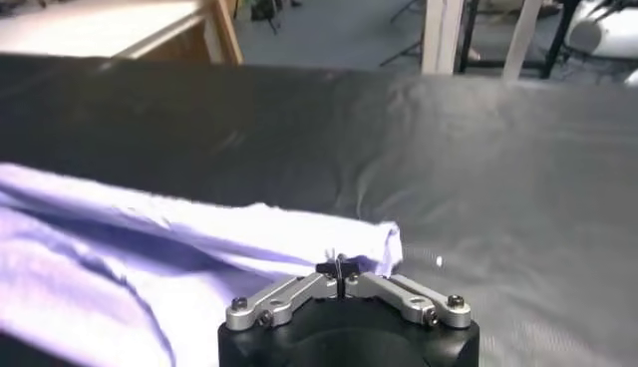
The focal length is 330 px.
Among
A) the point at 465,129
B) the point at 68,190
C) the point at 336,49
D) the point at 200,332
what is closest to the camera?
the point at 200,332

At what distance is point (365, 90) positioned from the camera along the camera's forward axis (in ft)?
1.827

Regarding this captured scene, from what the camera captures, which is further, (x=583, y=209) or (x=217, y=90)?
(x=217, y=90)

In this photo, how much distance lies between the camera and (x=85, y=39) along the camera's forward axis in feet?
3.164

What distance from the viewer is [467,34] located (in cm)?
205.8

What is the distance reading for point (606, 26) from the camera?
200.6cm

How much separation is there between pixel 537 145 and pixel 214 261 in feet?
1.347

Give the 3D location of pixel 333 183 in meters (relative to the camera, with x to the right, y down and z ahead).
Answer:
(0.016, -0.007, 0.401)

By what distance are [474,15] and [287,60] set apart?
1419 millimetres

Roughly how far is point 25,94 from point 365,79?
2.352 feet

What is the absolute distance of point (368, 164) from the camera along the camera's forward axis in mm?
421

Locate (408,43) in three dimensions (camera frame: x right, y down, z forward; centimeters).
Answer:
(72.9, -120.6, 271.6)

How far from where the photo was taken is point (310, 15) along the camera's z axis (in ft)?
11.463

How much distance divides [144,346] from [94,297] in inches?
2.92

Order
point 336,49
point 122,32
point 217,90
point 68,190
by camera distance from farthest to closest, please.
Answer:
point 336,49, point 122,32, point 217,90, point 68,190

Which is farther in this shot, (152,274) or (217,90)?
(217,90)

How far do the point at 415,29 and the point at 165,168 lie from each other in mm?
3025

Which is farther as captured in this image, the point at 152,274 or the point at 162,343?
the point at 152,274

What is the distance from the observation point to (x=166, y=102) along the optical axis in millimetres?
601

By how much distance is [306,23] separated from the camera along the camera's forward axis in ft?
10.910

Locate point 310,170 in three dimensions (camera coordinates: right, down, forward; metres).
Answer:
(-0.013, -0.024, 0.424)

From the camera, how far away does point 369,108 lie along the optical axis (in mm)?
514

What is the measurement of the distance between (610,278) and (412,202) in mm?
182
